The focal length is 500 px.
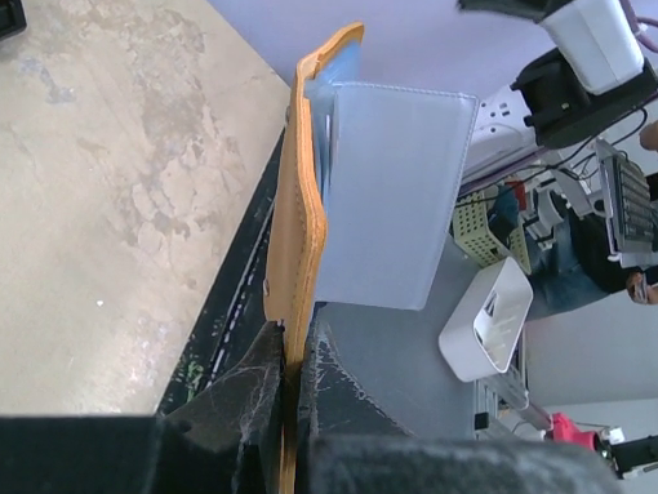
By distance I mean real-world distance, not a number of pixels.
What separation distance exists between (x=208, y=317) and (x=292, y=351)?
0.468m

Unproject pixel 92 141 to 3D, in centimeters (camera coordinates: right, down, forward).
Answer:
(-25.3, -11.3, 53.3)

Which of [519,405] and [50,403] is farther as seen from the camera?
[519,405]

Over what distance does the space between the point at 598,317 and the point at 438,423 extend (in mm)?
2390

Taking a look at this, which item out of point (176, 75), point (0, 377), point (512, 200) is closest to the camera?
point (0, 377)

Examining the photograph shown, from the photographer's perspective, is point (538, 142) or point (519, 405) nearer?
point (538, 142)

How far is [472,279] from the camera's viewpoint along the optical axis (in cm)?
108.2

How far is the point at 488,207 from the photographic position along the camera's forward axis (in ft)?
3.627

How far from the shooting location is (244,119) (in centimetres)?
73.9

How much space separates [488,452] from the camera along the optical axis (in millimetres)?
32

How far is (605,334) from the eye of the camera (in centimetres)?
268.0

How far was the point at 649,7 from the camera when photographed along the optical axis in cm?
71.1

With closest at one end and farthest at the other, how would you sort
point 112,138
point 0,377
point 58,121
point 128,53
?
1. point 0,377
2. point 58,121
3. point 112,138
4. point 128,53

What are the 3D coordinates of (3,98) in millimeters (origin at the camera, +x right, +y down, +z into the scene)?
(-314, -143, 477)

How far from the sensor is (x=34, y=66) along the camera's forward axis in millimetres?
515

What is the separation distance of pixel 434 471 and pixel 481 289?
38.62 inches

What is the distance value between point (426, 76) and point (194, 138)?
0.426 metres

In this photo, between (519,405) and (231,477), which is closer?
(231,477)

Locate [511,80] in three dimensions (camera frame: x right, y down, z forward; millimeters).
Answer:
(304, -278, 834)

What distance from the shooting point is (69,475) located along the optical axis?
0.030 metres

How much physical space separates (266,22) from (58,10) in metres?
0.352

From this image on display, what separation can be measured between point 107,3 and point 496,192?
861 mm

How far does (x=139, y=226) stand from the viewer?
21.14 inches
